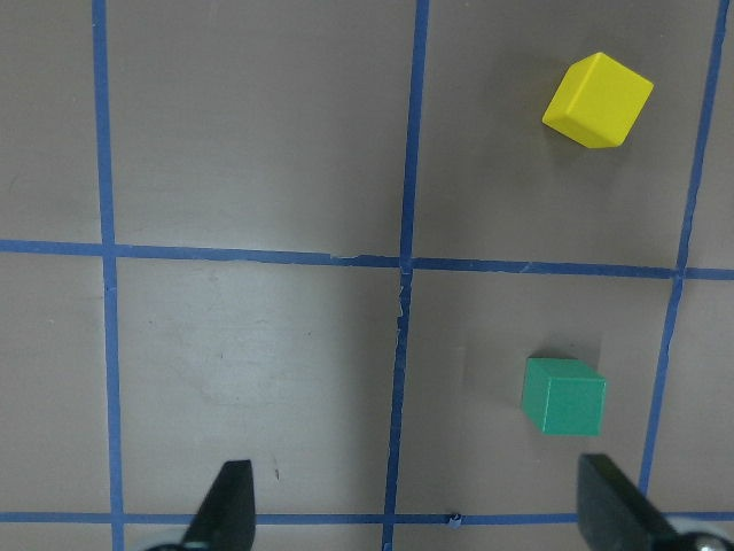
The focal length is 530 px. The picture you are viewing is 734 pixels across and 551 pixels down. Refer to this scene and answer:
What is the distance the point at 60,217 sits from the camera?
0.418 meters

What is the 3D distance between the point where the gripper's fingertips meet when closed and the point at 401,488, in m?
0.354

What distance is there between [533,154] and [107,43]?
1.123 feet

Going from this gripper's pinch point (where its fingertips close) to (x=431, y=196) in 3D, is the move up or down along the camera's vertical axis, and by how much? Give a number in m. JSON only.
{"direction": "up", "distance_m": 0.122}

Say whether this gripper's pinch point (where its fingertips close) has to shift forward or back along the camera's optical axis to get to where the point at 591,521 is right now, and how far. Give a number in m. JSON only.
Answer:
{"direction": "back", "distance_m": 0.024}

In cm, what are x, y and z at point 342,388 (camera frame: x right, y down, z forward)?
(-2.6, 10.0, 46.3)

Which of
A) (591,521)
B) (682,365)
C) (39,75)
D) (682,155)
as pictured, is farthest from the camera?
(682,365)

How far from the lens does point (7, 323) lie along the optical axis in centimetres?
43.1

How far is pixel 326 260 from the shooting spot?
1.446 ft

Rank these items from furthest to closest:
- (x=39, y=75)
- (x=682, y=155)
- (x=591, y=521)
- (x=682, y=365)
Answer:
(x=682, y=365), (x=682, y=155), (x=39, y=75), (x=591, y=521)

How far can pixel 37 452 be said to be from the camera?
17.87 inches

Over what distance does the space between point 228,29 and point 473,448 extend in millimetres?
407

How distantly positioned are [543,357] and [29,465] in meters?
0.458

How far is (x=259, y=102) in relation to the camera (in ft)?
1.354

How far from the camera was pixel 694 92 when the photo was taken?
43.7cm

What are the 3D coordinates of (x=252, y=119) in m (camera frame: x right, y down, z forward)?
(-0.093, -0.121, 0.415)

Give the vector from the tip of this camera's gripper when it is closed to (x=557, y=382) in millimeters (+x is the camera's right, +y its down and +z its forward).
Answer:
(137, 28, 264)

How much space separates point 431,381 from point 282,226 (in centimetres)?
18.7

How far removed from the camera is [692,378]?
1.601 ft

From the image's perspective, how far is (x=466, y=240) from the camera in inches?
17.57

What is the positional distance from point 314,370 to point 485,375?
0.151 meters

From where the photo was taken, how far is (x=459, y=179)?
436 mm

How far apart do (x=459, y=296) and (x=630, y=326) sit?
159 millimetres

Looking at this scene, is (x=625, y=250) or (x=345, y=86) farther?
(x=625, y=250)

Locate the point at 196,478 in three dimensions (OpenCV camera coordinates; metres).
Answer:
(-0.155, 0.180, 0.469)

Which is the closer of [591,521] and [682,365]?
[591,521]
